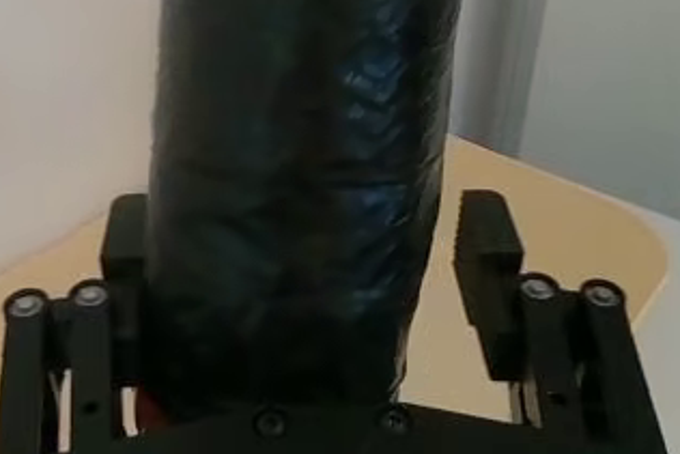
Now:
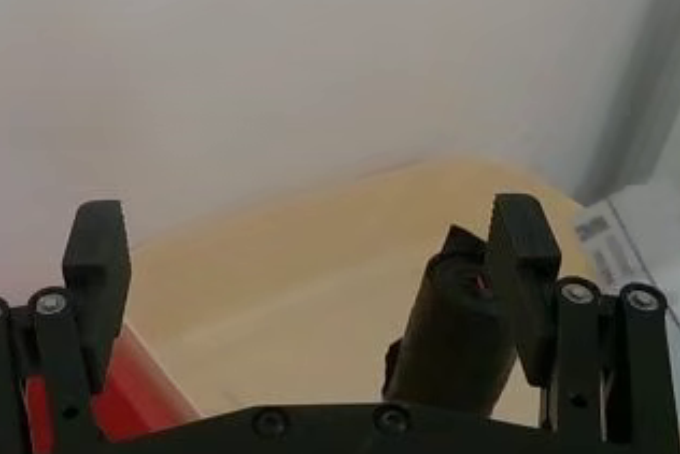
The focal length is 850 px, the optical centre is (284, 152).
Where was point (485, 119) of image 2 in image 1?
hidden
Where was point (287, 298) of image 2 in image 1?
hidden
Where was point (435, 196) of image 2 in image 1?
hidden
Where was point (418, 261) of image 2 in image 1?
hidden
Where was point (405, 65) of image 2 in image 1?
hidden
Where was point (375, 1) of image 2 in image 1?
out of view
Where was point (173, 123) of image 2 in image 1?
out of view
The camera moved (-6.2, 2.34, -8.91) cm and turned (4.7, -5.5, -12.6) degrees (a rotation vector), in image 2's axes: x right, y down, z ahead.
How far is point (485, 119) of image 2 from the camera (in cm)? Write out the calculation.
Same point in image 1: hidden, so can't triangulate
Depth by eye ≈ 70.2 cm
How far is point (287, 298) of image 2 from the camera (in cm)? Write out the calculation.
Same point in image 1: hidden, so can't triangulate
Depth by eye ≈ 59.5 cm
